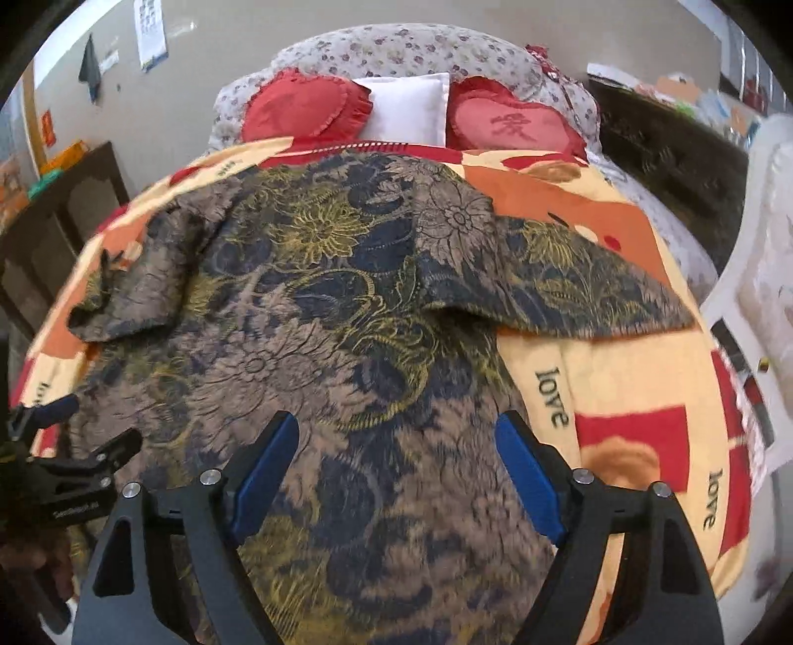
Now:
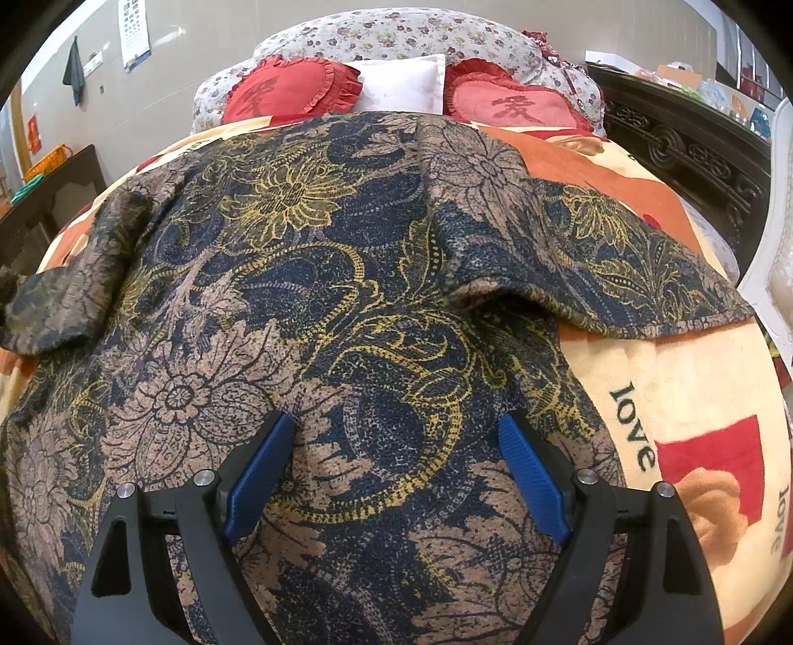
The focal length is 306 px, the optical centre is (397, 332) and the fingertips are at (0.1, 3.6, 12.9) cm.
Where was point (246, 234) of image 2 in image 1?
[292, 258]
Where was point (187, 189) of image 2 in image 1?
[235, 213]
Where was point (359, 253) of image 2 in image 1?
[371, 277]
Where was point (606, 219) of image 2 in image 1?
[556, 247]
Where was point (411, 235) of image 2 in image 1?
[404, 266]
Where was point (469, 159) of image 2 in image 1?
[446, 212]
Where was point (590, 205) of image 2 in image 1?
[544, 236]
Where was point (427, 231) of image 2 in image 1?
[415, 264]
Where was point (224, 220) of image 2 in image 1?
[272, 244]
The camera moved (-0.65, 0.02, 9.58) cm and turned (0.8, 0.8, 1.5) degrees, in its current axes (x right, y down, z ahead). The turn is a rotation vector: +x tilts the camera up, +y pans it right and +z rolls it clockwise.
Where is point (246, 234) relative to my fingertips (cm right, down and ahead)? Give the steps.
Match in image 1: (292, 258)
Lens distortion: too large to triangulate
Estimated depth ≈ 17.6 cm
Right of the camera ≈ -9.9 cm
Down from the camera ≈ -6.4 cm
Offset = (right, down, depth) − fingertips = (-9.9, -6.4, 17.6) − (0.1, 3.6, 12.9) = (-10.0, -10.0, 4.7) cm
Between the fingers? no
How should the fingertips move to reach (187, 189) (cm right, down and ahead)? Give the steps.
Match in image 1: (235, 213)
Lens distortion: too large to triangulate
Estimated depth ≈ 20.7 cm
Right of the camera ≈ -19.2 cm
Down from the camera ≈ -13.1 cm
Offset = (right, down, depth) − fingertips = (-19.2, -13.1, 20.7) − (0.1, 3.6, 12.9) = (-19.3, -16.7, 7.8) cm
Between the fingers? no
